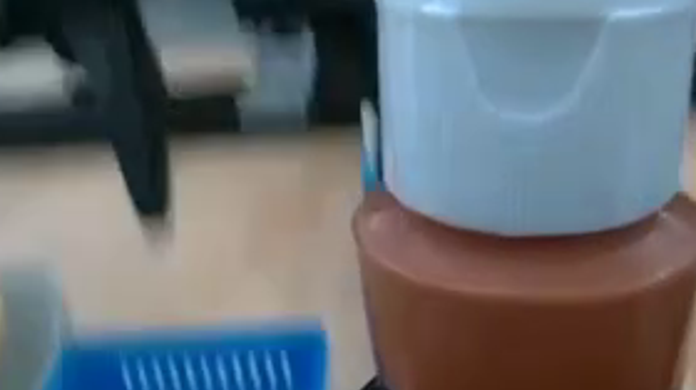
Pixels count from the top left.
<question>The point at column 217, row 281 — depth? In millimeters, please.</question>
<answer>467 mm</answer>
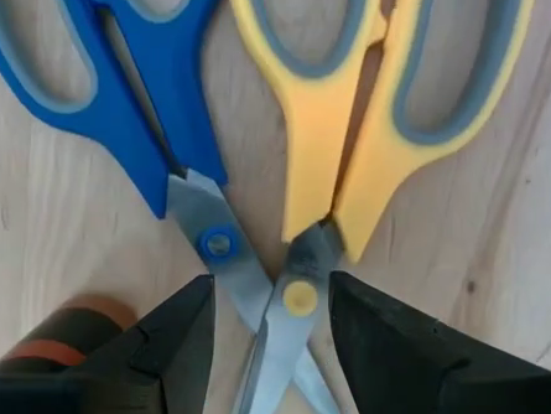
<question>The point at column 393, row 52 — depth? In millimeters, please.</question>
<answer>98 mm</answer>
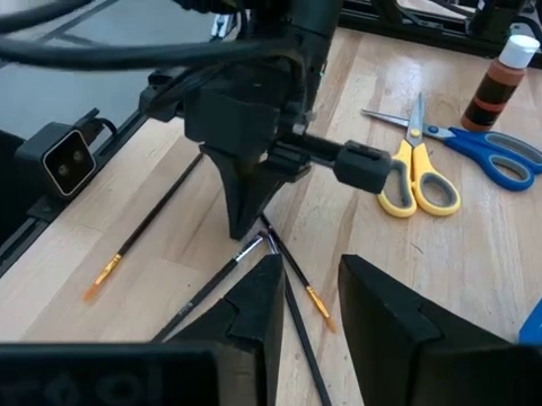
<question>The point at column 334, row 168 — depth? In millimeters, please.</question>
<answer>226 mm</answer>
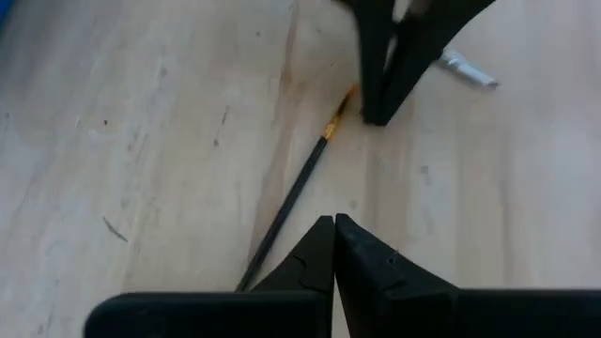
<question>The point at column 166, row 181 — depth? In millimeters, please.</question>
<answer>131 mm</answer>
